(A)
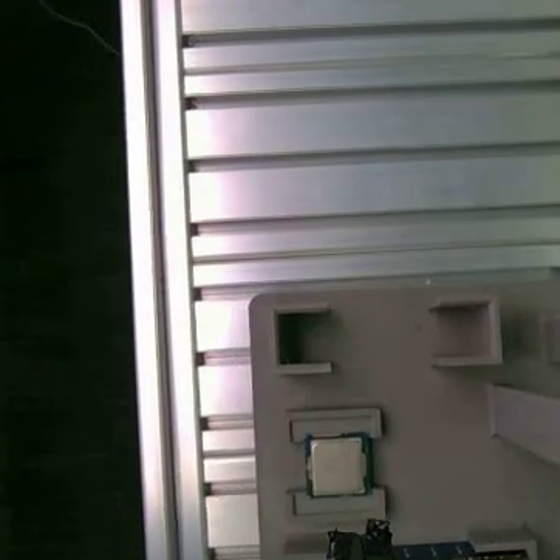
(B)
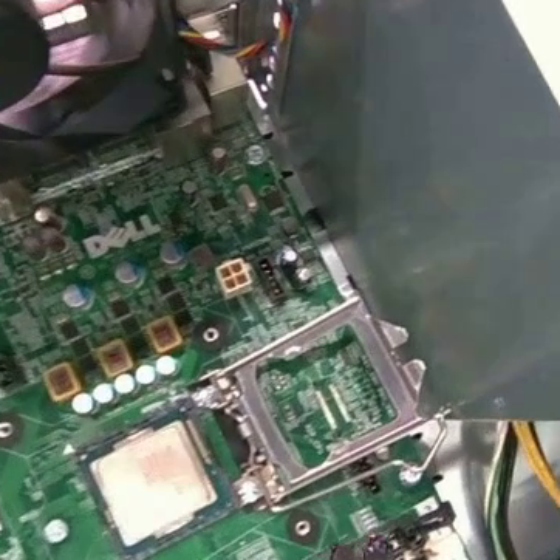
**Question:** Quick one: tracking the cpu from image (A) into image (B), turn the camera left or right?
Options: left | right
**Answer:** left

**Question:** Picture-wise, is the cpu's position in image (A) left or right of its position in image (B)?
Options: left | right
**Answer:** right

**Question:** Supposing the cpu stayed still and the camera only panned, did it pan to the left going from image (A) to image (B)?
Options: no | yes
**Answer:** no

